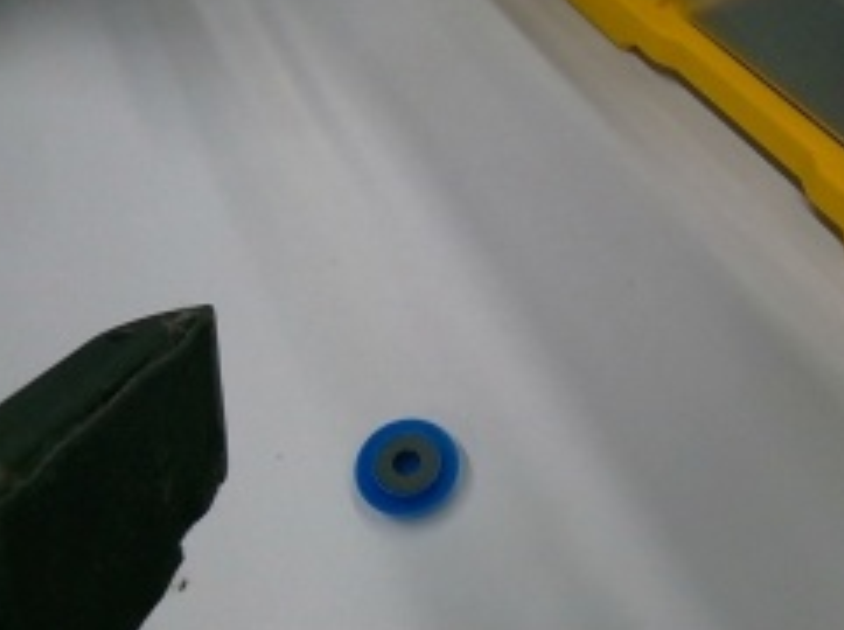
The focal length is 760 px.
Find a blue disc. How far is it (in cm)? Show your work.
Location: (407, 470)
Edge pixels: (372, 504), (443, 433)
Size in pixels = sqrt((443 - 372)**2 + (504 - 433)**2) = 100 px
Physical size ~ 2.8 cm
Distance = focal length * physical size / size in pixels = 760 * 2.8 / 100 = 21.3 cm
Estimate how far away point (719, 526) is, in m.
0.210
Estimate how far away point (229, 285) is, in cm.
26.2
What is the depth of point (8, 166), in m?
0.298
